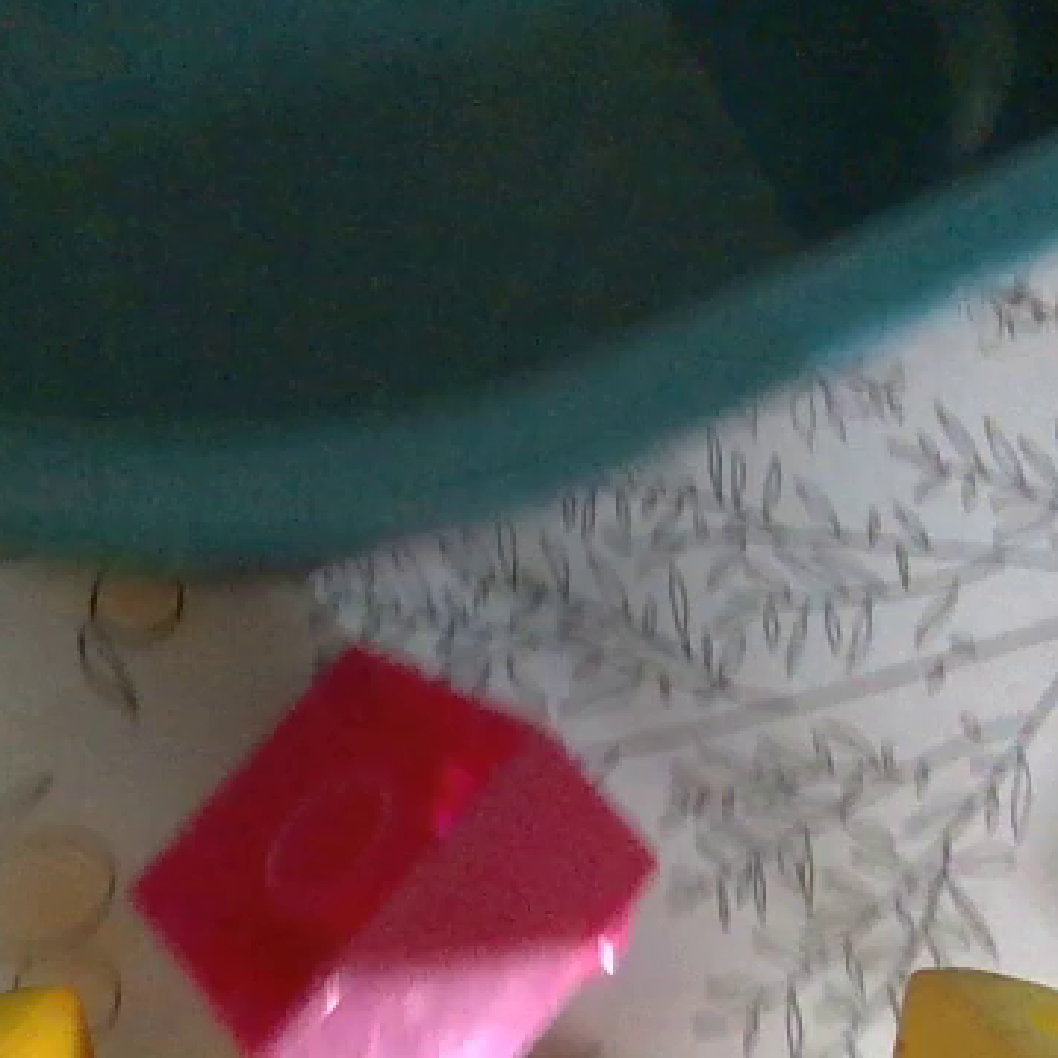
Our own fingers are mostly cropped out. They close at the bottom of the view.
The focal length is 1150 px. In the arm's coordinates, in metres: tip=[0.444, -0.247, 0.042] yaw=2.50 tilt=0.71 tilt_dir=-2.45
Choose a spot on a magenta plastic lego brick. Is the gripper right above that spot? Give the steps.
Magenta plastic lego brick: pixel (390, 915)
Where the gripper would land: (494, 1037)
Gap right in the image ≈ -0.011 m
Gap up in the image ≈ 0.011 m
Image right, in the arm's axes = (cos(yaw), sin(yaw)) = (cos(2.50), sin(2.50)) = (-0.801, 0.598)
Image up, in the arm's axes = (-sin(yaw), cos(yaw)) = (-0.598, -0.801)
Move = gap right × image right + gap up × image up = -0.011 × (-0.801, 0.598) + 0.011 × (-0.598, -0.801) = (0.002, -0.015) m
Target = tip + move = (0.444, -0.247) + (0.002, -0.015) = (0.446, -0.262) m
Distance to move = √(0.002² + (-0.015)²) = 0.015 m
Lined up (within 0.02 m)? 0.015 < 0.02, so yes
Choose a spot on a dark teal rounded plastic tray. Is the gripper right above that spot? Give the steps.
Dark teal rounded plastic tray: pixel (408, 484)
Where the gripper would land: (494, 1037)
Gap right in the image ≈ -0.013 m
Gap up in the image ≈ 0.030 m
Image right, in the arm's axes = (cos(yaw), sin(yaw)) = (cos(2.50), sin(2.50)) = (-0.801, 0.598)
Image up, in the arm's axes = (-sin(yaw), cos(yaw)) = (-0.598, -0.801)
Move = gap right × image right + gap up × image up = -0.013 × (-0.801, 0.598) + 0.030 × (-0.598, -0.801) = (-0.008, -0.032) m
Target = tip + move = (0.444, -0.247) + (-0.008, -0.032) = (0.436, -0.279) m
Distance to move = √((-0.008)² + (-0.032)²) = 0.033 m
Lined up (within 0.02 m)? 0.033 ≥ 0.02, so no
